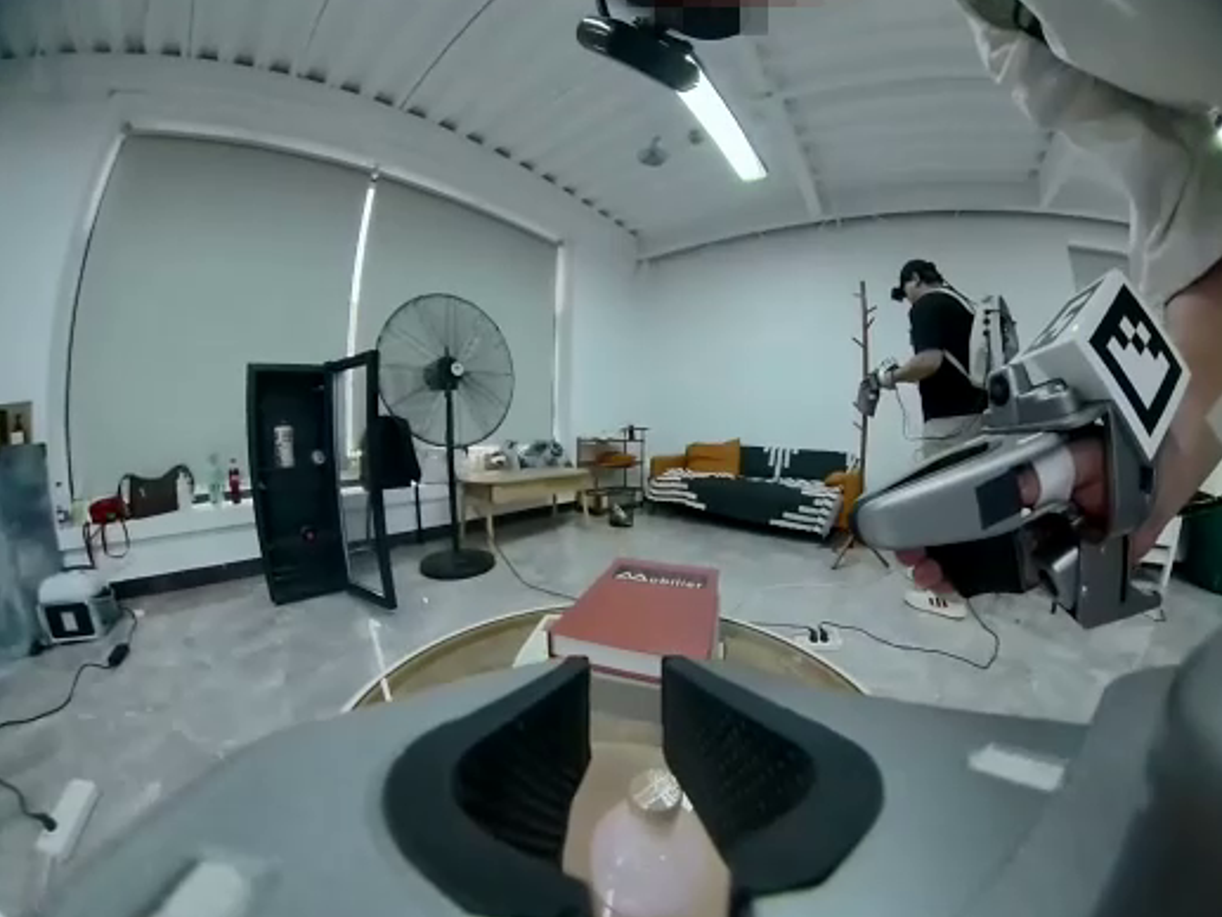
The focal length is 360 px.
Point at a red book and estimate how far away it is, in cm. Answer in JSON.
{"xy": [641, 613], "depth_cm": 40.7}
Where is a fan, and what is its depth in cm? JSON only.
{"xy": [440, 358], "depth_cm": 162.4}
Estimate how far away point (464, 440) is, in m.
1.83
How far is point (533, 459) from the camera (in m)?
2.93
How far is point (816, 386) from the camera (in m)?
2.77
